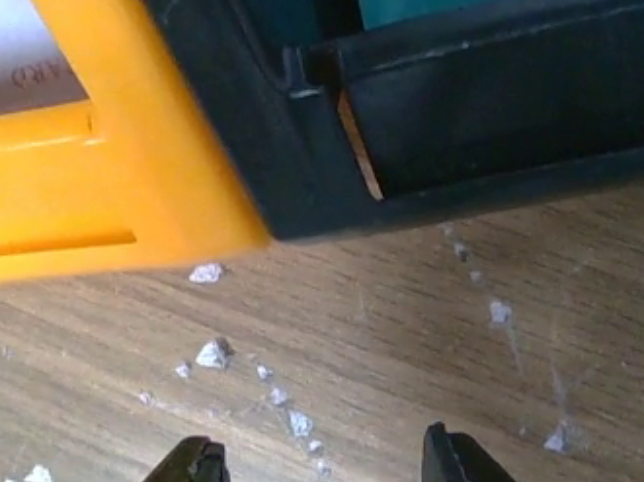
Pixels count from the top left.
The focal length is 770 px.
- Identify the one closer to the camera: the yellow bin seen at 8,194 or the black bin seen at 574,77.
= black bin
